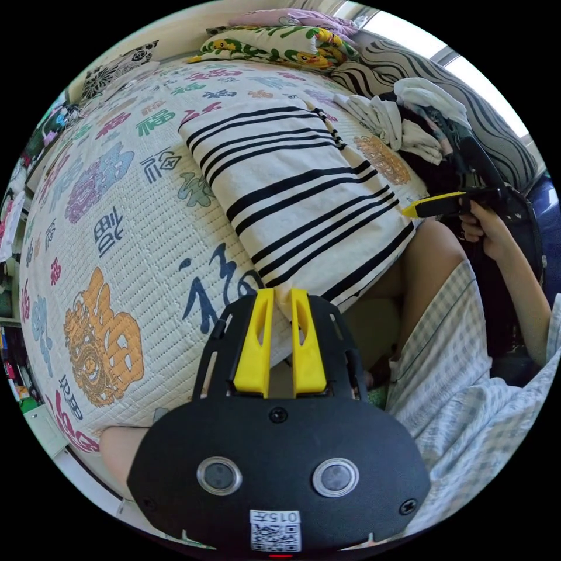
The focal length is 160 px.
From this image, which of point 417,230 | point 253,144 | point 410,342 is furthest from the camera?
point 417,230

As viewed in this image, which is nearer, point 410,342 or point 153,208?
point 153,208

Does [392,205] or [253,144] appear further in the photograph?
[392,205]

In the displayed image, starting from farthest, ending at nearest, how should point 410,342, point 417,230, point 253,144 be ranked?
point 417,230
point 410,342
point 253,144

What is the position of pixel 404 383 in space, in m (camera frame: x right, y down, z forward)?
(0.234, 0.189, 0.230)

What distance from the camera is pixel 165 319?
187 millimetres

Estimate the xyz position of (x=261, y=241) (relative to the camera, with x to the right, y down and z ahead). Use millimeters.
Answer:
(-27, -55, 199)

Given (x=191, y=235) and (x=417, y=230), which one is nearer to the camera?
(x=191, y=235)

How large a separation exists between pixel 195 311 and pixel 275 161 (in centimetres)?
24.4

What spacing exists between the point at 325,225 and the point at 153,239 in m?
0.258

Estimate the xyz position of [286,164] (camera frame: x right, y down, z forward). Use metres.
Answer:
(0.005, -0.185, 0.210)

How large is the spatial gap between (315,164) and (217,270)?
0.234 meters

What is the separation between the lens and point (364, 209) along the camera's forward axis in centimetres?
24.5

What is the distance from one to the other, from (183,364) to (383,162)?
651mm

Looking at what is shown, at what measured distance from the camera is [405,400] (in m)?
0.199

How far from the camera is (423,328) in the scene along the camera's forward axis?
0.250m

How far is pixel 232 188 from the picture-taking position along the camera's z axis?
0.619 ft

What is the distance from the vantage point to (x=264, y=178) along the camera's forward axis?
0.199 meters

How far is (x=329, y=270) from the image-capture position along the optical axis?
21.6 centimetres

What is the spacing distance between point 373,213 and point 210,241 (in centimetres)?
27.5

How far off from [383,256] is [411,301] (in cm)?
19.0

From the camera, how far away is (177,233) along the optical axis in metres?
0.204

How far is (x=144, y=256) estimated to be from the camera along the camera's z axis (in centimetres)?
18.8
